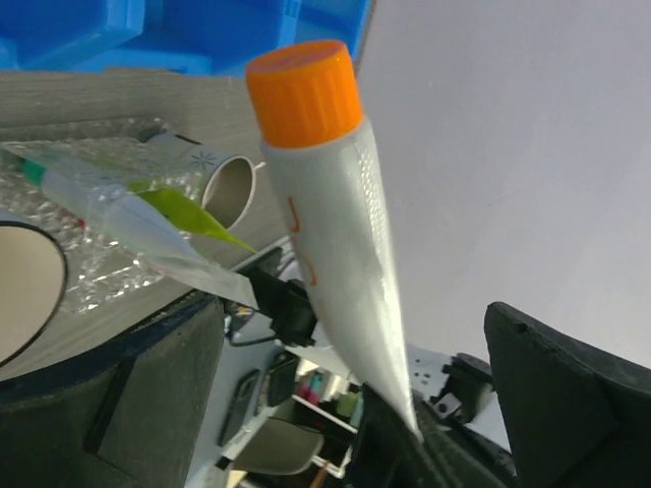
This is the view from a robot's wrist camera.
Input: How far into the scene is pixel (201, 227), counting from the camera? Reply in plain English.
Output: Pixel (201, 227) appears at a camera distance of 31.2 cm.
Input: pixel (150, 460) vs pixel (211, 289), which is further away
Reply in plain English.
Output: Given pixel (150, 460) and pixel (211, 289), the farther one from the lens is pixel (211, 289).
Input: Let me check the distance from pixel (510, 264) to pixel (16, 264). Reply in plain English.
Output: Pixel (510, 264) and pixel (16, 264) sit about 77.9 cm from each other.
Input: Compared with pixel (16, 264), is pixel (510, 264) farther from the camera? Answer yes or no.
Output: Yes.
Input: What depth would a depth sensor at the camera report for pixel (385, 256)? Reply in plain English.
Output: In camera coordinates, pixel (385, 256) has a depth of 13.7 cm.
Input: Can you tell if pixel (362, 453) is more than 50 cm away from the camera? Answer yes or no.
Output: No.
